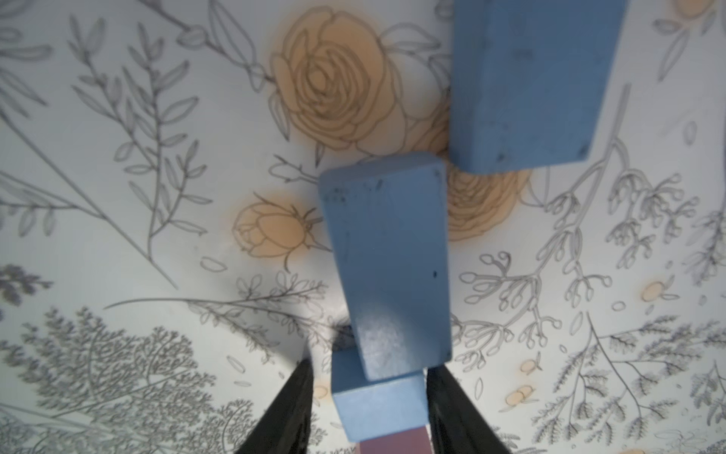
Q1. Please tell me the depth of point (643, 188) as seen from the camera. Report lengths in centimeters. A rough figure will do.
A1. 8 centimeters or so.

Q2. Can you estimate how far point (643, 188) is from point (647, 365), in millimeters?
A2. Somewhere around 95 millimeters.

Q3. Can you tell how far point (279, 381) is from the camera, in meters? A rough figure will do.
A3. Around 0.10 meters.

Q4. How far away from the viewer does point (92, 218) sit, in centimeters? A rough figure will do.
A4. Maybe 7 centimeters.

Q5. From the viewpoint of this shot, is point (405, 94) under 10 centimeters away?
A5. Yes

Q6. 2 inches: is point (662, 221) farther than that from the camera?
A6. Yes

